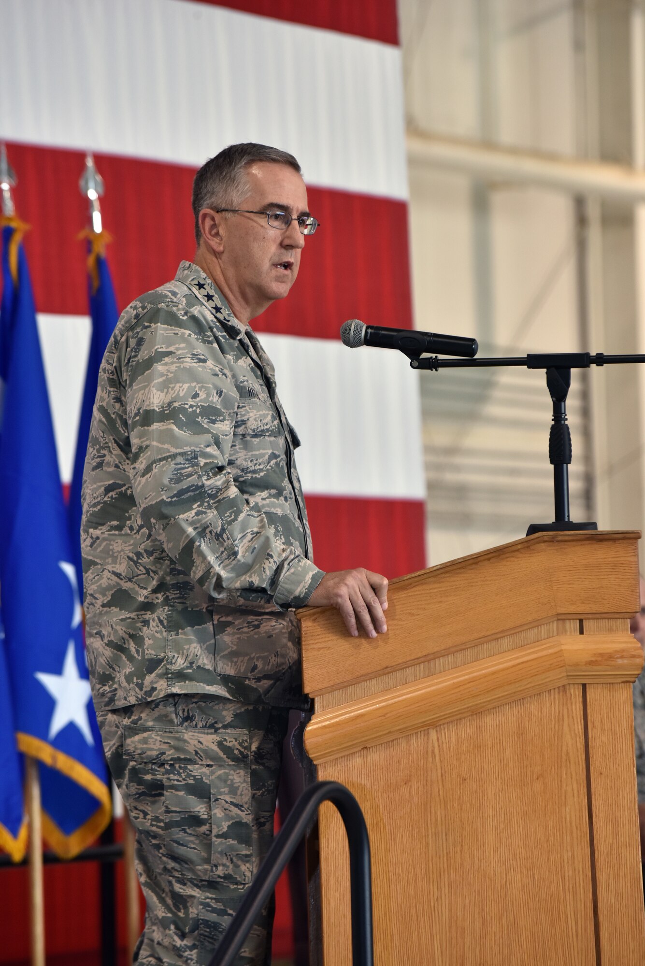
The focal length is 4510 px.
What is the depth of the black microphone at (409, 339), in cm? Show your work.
Edge pixels: (340, 332), (476, 353)
Real size across the line of sight ~ 19.8 cm
Apparent size = sqrt((476 - 340)**2 + (353 - 332)**2) = 138 px
Depth = focal length * real size / apparent size = 4510 * 19.8 / 138 = 647.1 cm
